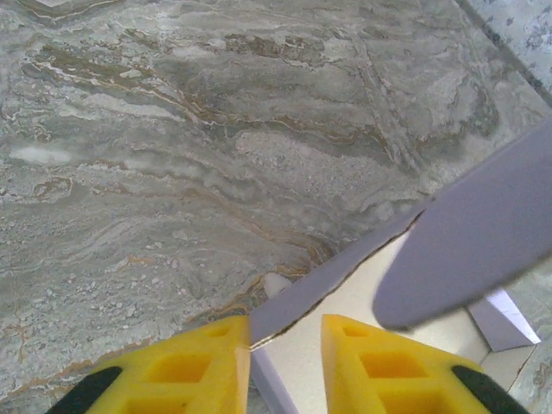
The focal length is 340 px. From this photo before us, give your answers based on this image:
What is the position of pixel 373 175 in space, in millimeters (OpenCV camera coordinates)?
(91, -31, 329)

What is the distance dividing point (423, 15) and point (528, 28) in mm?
240

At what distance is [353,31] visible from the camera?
0.42 m

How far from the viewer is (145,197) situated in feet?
0.77

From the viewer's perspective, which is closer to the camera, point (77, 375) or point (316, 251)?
point (77, 375)

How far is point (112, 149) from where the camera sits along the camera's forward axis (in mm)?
241

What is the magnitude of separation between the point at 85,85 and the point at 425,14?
503 mm

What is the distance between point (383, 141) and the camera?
1.167 ft

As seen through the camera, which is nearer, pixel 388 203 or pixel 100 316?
pixel 100 316

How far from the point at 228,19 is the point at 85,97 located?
0.567ft

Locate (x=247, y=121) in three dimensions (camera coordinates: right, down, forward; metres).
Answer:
(-0.029, -0.076, 0.298)

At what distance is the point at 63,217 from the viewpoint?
210 mm

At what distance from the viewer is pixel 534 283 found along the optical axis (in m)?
0.35

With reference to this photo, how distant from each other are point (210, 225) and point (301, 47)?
9.35 inches

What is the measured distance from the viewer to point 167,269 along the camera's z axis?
0.726 ft

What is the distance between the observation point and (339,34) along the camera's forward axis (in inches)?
16.04

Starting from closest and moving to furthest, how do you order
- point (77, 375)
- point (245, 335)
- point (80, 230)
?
point (245, 335) < point (77, 375) < point (80, 230)
